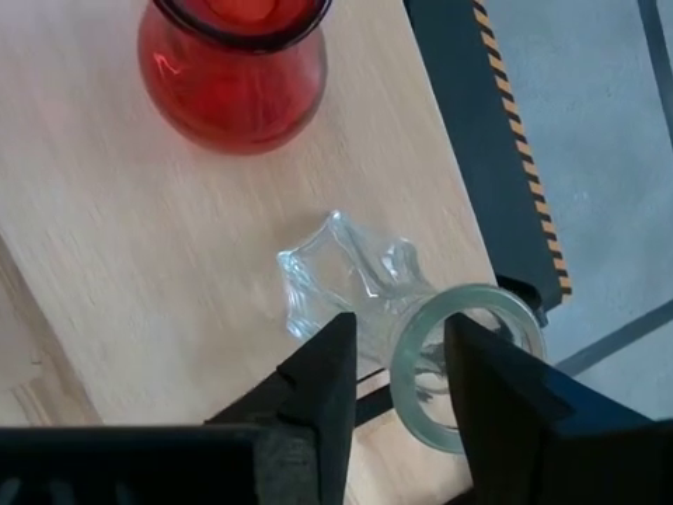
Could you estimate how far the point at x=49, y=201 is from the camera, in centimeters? ~18.8 cm
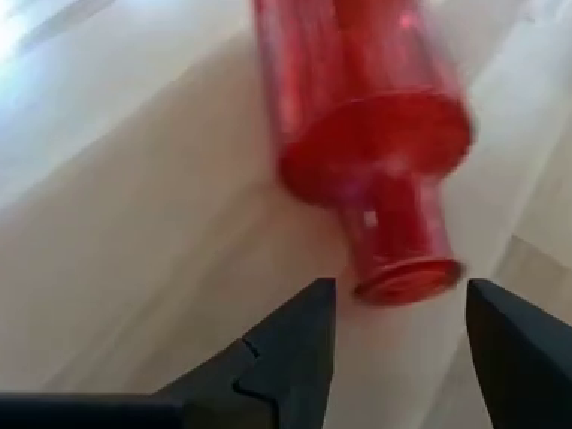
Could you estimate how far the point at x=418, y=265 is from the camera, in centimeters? ~11.1 cm
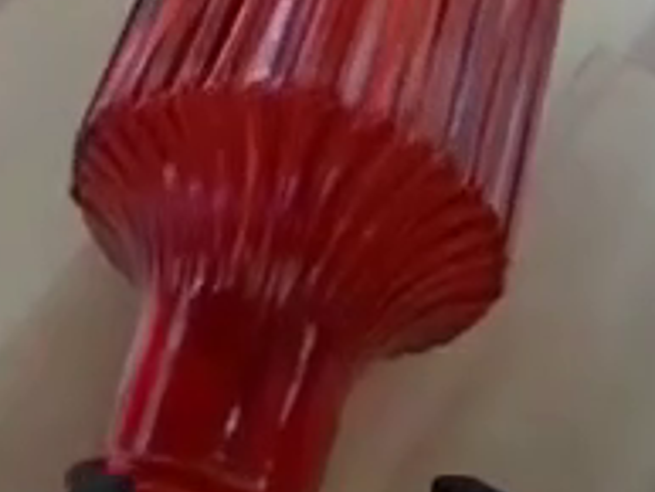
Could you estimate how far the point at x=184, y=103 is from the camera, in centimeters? ~12.0 cm
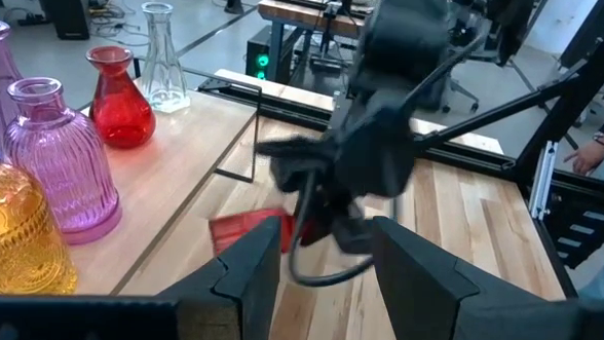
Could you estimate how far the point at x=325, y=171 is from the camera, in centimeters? ~31.4 cm
